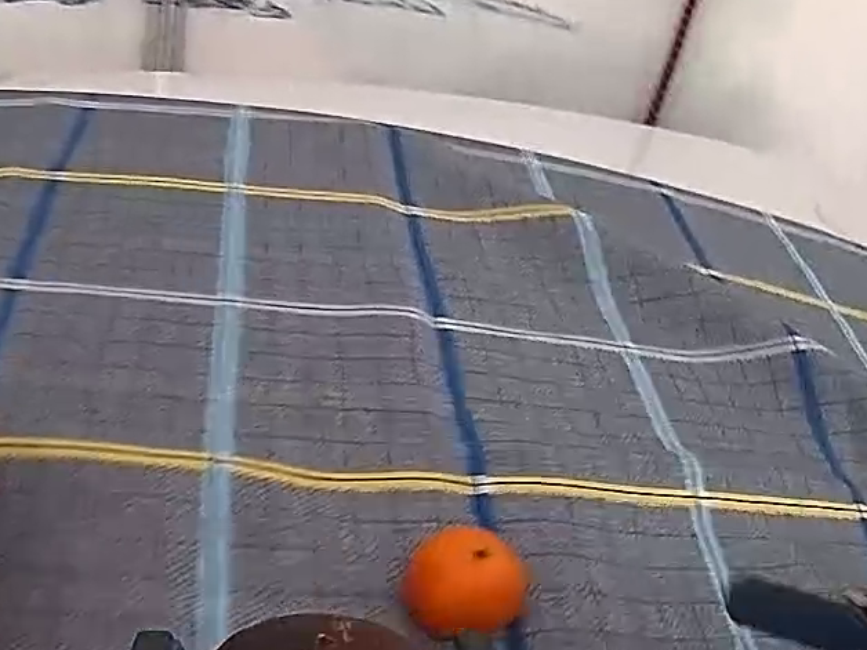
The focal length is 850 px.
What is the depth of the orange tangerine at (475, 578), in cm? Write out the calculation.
Actual span ≈ 4.3 cm
Opposite edges: (400, 588), (528, 572)
Span in pixels = √((528 - 400)² + (588 - 572)²) = 129 px
Depth = focal length · actual span / span in pixels = 850 · 4.3 / 129 = 28.3 cm
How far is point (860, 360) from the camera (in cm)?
46.7
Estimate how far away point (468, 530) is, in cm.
28.1
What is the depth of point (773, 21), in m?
0.716
